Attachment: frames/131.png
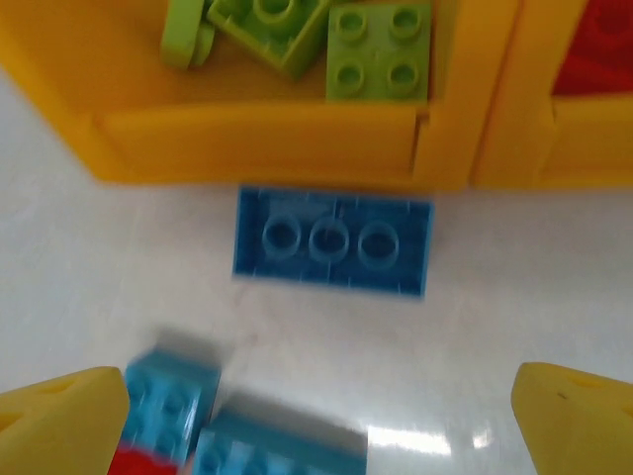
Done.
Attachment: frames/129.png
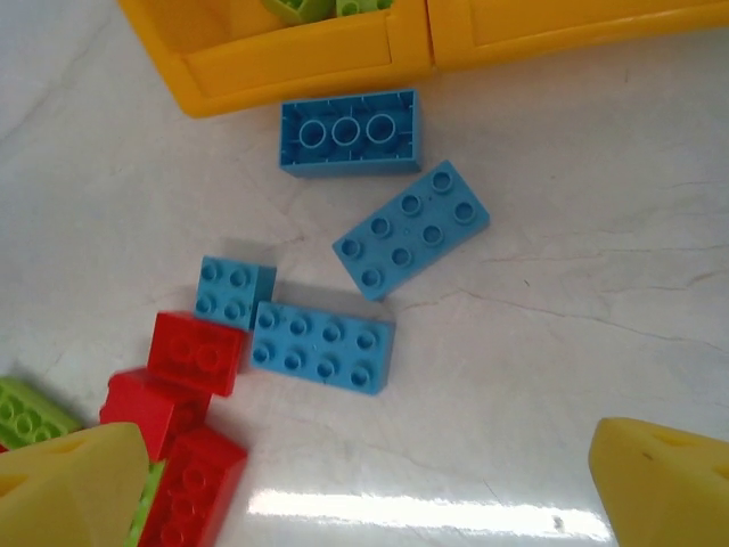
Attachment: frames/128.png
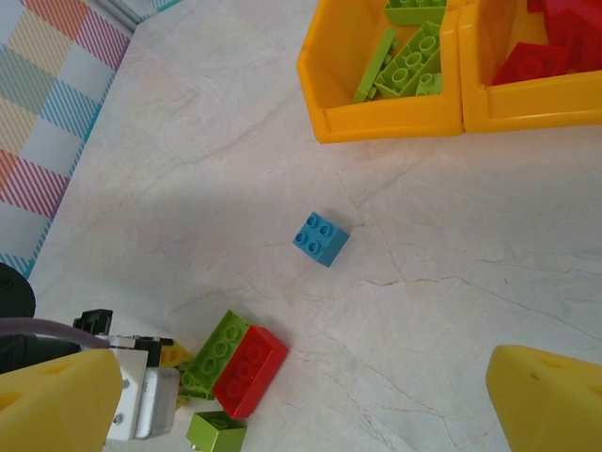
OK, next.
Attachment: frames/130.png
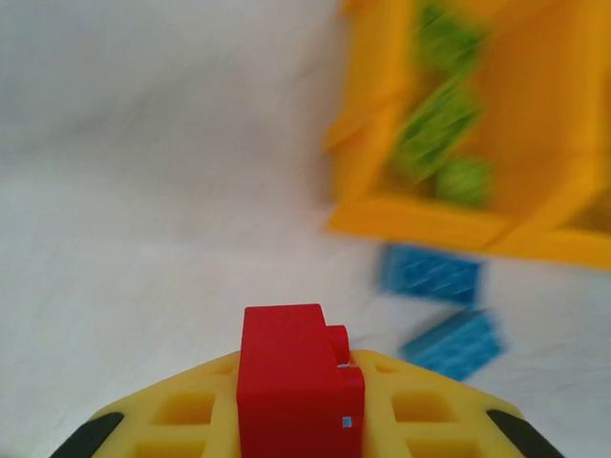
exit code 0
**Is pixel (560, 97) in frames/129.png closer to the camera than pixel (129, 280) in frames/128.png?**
Yes

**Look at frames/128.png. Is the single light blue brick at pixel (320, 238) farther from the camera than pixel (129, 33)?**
No

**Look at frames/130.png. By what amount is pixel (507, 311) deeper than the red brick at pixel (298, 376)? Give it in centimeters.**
Around 20.8 centimeters

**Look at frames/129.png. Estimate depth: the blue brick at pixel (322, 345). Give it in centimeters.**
Around 20.2 centimeters

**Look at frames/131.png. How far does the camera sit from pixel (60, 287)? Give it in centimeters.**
Around 17.3 centimeters

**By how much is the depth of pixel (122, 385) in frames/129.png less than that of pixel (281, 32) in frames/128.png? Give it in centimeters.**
24.1 centimeters

